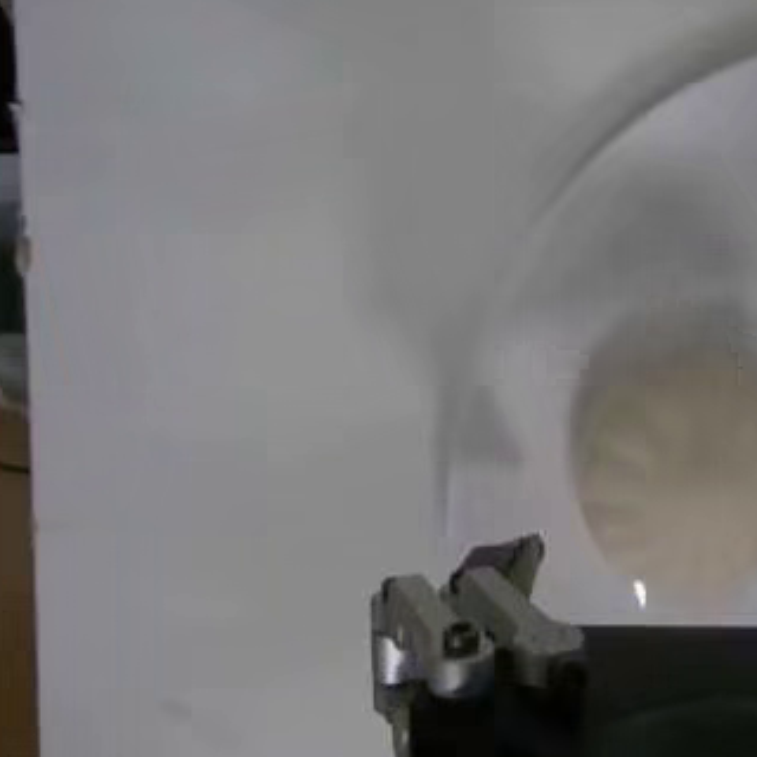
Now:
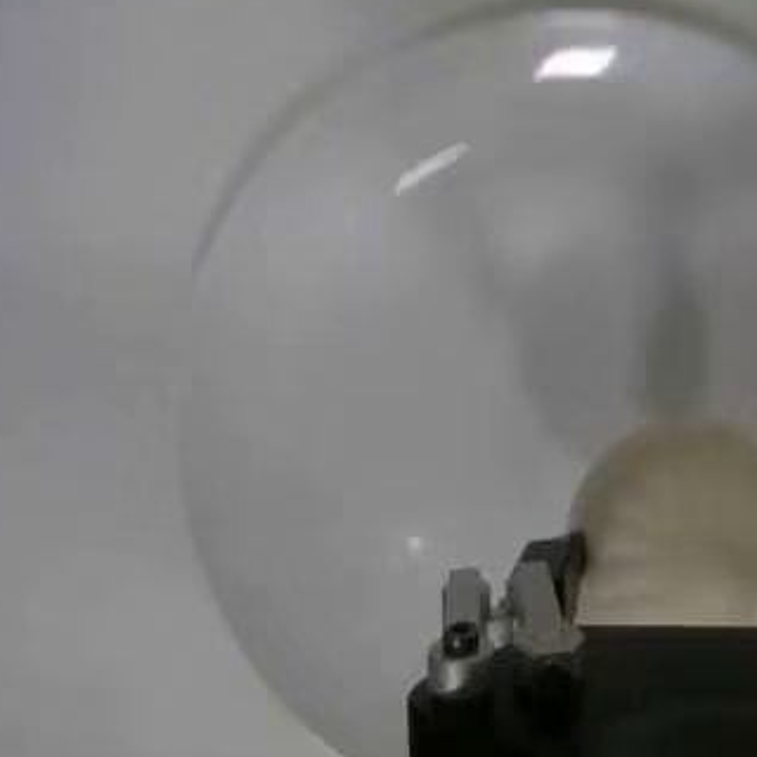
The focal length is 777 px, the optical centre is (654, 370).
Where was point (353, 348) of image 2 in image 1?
[630, 435]
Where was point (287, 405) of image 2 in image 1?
[562, 502]
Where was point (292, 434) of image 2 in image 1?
[567, 533]
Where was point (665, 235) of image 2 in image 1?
out of view
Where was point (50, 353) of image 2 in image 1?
[296, 451]
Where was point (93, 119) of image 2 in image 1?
[333, 190]
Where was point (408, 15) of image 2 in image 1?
[665, 58]
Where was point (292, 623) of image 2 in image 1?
hidden
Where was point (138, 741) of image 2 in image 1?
out of view
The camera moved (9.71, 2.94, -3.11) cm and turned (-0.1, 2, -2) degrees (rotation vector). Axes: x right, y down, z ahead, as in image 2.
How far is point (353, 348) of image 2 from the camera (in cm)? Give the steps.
Match in image 1: (630, 435)
Lens distortion: small
With the camera's turn undone = (630, 435) rotated by (0.1, -2, 2) degrees = (601, 432)
Parallax in x = 601 − 353 = 248 px
Pixels from centre = 601 − 654 = -53 px
Depth = (focal length × move right − pixels from centre × move ahead) ÷ parallax = (777 × 9.71 − (-53) × (-3.11)) ÷ 248 = (7544.67 − 164.83) ÷ 248 = 7379.84 ÷ 248 = 29.8 cm
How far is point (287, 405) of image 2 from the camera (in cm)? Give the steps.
Match in image 1: (562, 502)
Lens distortion: small
With the camera's turn undone = (562, 502) rotated by (0.1, -2, 2) degrees = (530, 497)
Parallax in x = 530 − 287 = 243 px
Pixels from centre = 530 − 654 = -124 px
Depth = (focal length × move right − pixels from centre × move ahead) ÷ parallax = (777 × 9.71 − (-124) × (-3.11)) ÷ 243 = (7544.67 − 385.64) ÷ 243 = 7159.03 ÷ 243 = 29.5 cm
